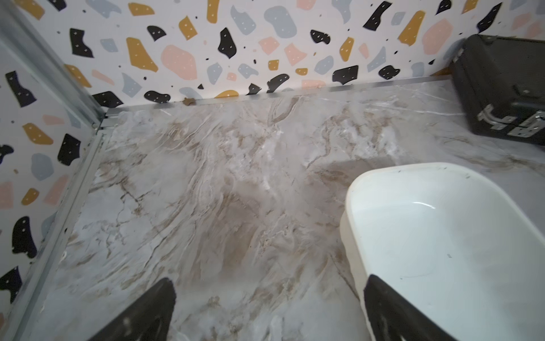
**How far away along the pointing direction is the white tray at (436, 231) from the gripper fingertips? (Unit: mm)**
roughly 121 mm

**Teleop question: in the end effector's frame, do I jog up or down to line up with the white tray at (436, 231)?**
down

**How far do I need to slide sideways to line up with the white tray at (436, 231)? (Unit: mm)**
208 mm to the right

